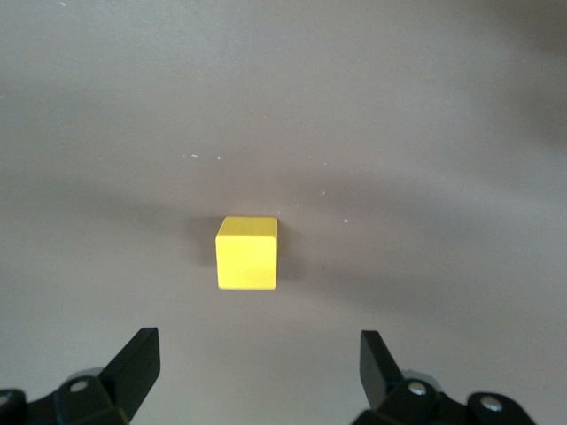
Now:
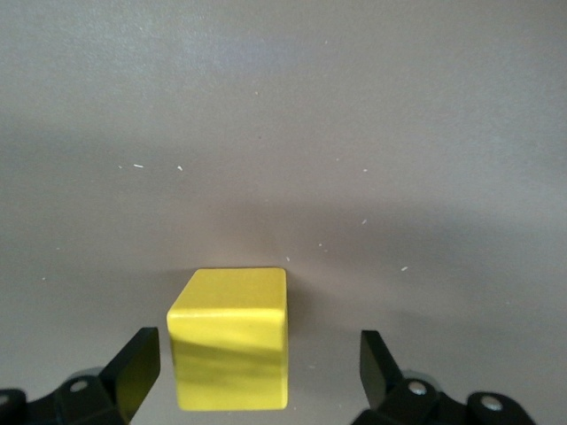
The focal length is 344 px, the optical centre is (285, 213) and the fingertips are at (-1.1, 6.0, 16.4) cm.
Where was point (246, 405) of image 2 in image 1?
[254, 285]
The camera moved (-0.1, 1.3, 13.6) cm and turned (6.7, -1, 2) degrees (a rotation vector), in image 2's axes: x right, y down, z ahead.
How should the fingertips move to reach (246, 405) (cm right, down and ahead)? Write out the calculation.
In image 1: (254, 285)
Lens distortion: small
Without the rotation = (254, 285) rotated by (-6.7, 1, -2) degrees = (262, 329)
Parallax in y = 329 - 405 = -76 px
Pixels from centre = 329 - 213 = 116 px
Depth = (focal length * move down - pixels from centre * move ahead) / parallax = (344 * 1.3 - 116 * 13.6) / (-76) = (447.2 - 1577.6) / (-76) = -1130.4 / (-76) = 14.9 cm
Right of the camera = (x - centre x) * depth / focal length = (246 - 285) * 14.9 / 344 = -1.7 cm
Down from the camera = (y - centre y) * depth / focal length = (405 - 213) * 14.9 / 344 = 8.3 cm
Offset = (right, down, depth) - fingertips = (-1.7, 8.3, 14.9) - (-1.1, 6.0, 16.4) = (-0.6, 2.3, -1.5) cm
Is that point where the fingertips would close? no
